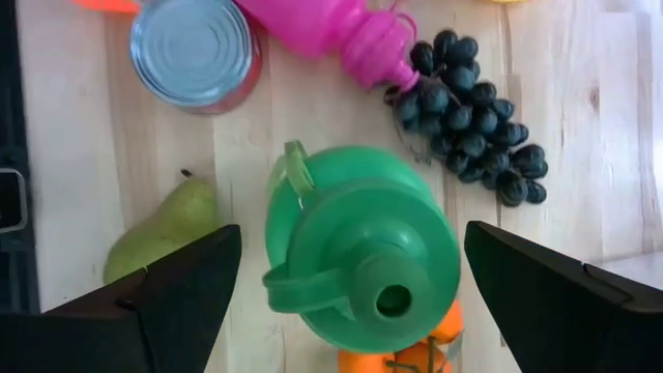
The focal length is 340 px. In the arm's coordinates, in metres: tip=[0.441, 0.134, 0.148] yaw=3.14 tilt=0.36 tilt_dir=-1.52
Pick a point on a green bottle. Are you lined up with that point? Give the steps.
Green bottle: at (365, 254)
Where the gripper would land: (363, 242)
Offset right in the image ≈ 0.000 m
Offset up in the image ≈ -0.001 m
Image right, in the arm's axes = (cos(yaw), sin(yaw)) = (cos(3.14), sin(3.14)) = (-1.000, 0.002)
Image up, in the arm's axes = (-sin(yaw), cos(yaw)) = (-0.002, -1.000)
Move = offset right * image right + offset up * image up = 0.000 * (-1.000, 0.002) + (-0.001) * (-0.002, -1.000) = (0.000, 0.001) m
Goal = tip + move = (0.441, 0.134) + (0.000, 0.001) = (0.441, 0.135) m
Length of the move = sqrt(0.000^2 + 0.001^2) = 0.001 m
Lined up (within 0.02 m)? 0.001 < 0.02, so yes
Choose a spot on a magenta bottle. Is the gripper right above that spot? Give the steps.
Magenta bottle: at (321, 27)
Where the gripper would land: (363, 242)
Offset right in the image ≈ -0.018 m
Offset up in the image ≈ 0.117 m
Image right, in the arm's axes = (cos(yaw), sin(yaw)) = (cos(3.14), sin(3.14)) = (-1.000, 0.002)
Image up, in the arm's axes = (-sin(yaw), cos(yaw)) = (-0.002, -1.000)
Move = offset right * image right + offset up * image up = -0.018 * (-1.000, 0.002) + 0.117 * (-0.002, -1.000) = (0.018, -0.117) m
Goal = tip + move = (0.441, 0.134) + (0.018, -0.117) = (0.459, 0.017) m
Length of the move = sqrt(0.018^2 + (-0.117)^2) = 0.118 m
Lined up (within 0.02 m)? 0.118 >= 0.02, so no
